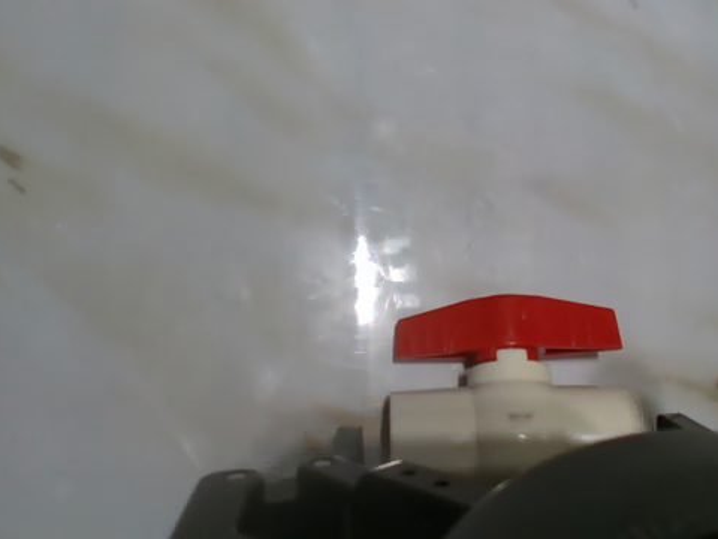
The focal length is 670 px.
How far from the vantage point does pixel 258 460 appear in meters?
0.227

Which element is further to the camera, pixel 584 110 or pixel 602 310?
pixel 584 110

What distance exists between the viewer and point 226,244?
238 mm

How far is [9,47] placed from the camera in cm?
24.6

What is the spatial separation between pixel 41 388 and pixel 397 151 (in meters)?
0.145

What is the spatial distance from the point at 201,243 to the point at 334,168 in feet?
0.176

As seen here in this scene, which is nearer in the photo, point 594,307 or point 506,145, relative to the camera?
point 594,307

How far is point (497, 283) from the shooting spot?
0.781 ft

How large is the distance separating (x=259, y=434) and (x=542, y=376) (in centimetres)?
9.5

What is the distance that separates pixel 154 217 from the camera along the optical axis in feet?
0.783

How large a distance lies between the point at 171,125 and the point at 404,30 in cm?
9.2

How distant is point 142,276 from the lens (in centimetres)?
23.5

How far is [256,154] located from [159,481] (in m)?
0.115

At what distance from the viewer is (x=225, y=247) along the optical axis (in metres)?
0.238

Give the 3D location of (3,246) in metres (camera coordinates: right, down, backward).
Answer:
(-0.120, -0.008, -0.235)

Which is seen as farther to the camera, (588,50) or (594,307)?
(588,50)

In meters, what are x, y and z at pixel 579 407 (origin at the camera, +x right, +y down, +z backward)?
(0.065, 0.041, -0.198)

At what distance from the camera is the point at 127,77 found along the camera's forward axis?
9.68 inches

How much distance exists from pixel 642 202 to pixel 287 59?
0.458 feet

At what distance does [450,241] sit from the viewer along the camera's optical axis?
0.787 ft

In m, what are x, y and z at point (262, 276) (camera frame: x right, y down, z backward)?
(-0.033, 0.002, -0.236)
